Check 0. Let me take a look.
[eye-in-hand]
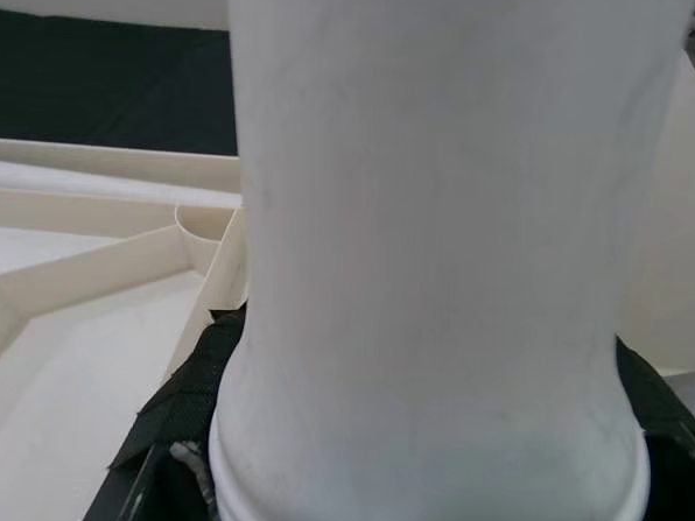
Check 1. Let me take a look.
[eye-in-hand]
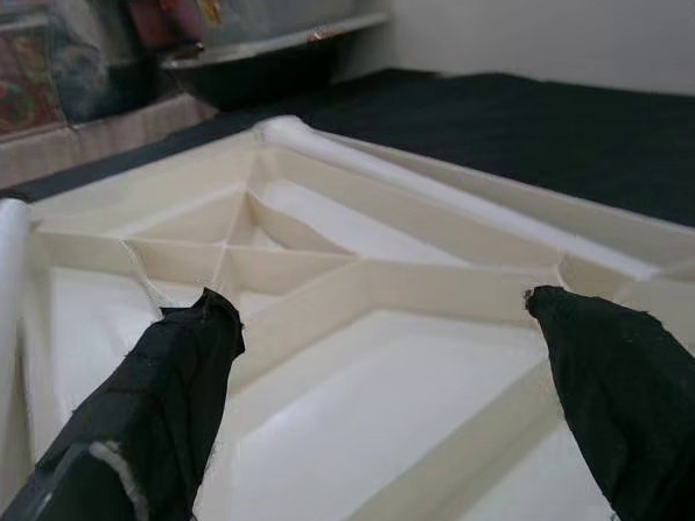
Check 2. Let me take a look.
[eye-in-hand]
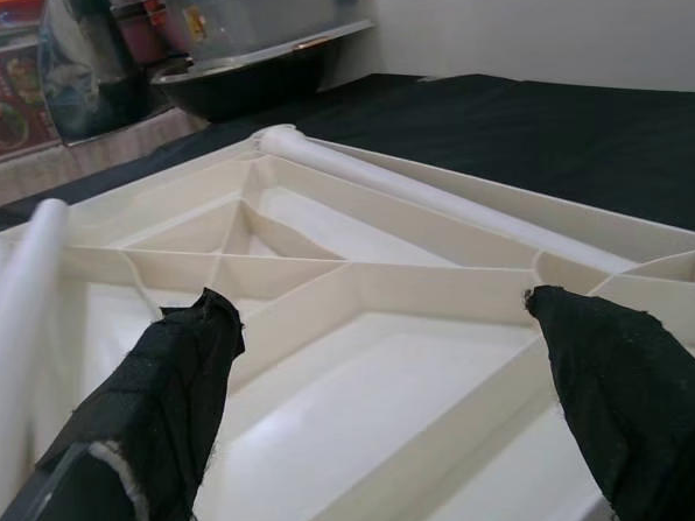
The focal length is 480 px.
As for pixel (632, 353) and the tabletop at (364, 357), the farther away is the tabletop at (364, 357).
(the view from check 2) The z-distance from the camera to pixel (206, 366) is 0.085m.
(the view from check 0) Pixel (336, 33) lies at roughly 0.053m from the camera.
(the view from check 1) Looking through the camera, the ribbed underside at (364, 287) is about 0.254m away.
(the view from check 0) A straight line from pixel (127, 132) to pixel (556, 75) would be 0.391m long.
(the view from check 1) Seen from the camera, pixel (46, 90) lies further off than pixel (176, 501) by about 0.890m.
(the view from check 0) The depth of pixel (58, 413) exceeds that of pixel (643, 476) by 0.162m.
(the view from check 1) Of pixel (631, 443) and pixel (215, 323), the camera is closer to pixel (631, 443).
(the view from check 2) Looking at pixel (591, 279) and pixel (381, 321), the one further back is pixel (381, 321).
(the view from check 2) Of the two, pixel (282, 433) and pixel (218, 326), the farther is pixel (282, 433).
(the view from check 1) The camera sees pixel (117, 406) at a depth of 0.062m.
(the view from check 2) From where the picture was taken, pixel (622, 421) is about 0.071m away.
